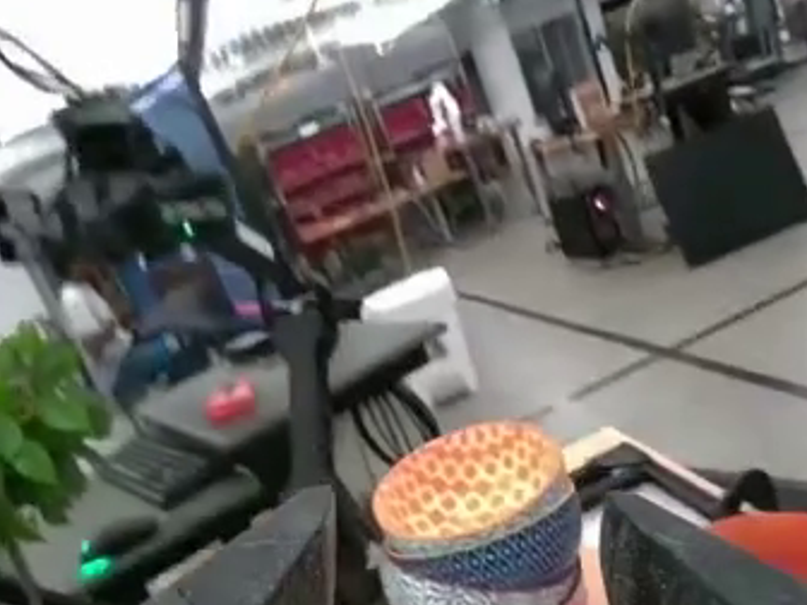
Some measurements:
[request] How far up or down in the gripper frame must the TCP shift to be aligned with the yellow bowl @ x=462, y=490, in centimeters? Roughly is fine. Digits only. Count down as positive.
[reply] 18
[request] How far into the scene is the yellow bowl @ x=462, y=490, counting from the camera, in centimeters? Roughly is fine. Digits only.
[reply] 51
